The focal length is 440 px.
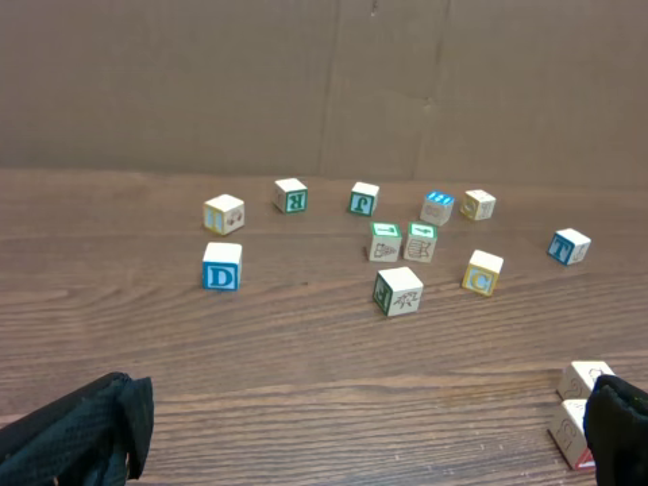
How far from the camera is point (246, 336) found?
0.343 m

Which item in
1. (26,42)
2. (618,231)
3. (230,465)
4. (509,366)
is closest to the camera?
(230,465)

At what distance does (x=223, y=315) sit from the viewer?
14.24 inches

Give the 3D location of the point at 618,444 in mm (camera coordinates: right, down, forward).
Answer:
(49, 33, 69)

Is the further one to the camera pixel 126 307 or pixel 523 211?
pixel 523 211

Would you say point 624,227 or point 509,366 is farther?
point 624,227

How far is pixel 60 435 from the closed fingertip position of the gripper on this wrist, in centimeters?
5.3

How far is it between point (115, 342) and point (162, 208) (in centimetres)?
21.5

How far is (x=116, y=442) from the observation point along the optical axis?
8.1 cm

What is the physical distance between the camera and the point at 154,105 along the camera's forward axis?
22.03 inches

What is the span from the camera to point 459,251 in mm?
494

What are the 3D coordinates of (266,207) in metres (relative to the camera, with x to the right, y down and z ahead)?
(-0.068, -0.043, 0.536)

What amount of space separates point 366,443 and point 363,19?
0.490 metres

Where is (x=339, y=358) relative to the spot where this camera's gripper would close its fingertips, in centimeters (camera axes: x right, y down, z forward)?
(0.7, 5.4, 23.9)

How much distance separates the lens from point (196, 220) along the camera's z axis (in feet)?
1.612

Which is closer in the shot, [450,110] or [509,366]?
[509,366]

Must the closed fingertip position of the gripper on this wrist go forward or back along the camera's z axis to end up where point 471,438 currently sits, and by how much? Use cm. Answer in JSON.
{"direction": "forward", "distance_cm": 18.7}

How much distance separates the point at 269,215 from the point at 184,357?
0.233 metres

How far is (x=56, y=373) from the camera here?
11.68 inches

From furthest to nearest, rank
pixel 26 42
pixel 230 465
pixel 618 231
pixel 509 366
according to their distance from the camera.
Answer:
pixel 618 231, pixel 26 42, pixel 509 366, pixel 230 465

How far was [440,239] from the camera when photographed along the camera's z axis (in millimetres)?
515

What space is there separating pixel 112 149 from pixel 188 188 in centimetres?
11.5

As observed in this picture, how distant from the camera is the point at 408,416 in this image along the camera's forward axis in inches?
11.51

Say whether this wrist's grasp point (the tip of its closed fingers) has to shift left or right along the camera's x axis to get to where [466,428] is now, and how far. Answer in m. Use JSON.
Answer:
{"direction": "right", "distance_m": 0.091}

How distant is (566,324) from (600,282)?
11.2 centimetres

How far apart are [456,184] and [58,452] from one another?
67.2 cm

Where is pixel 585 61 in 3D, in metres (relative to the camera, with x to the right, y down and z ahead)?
(0.388, -0.270, 0.624)
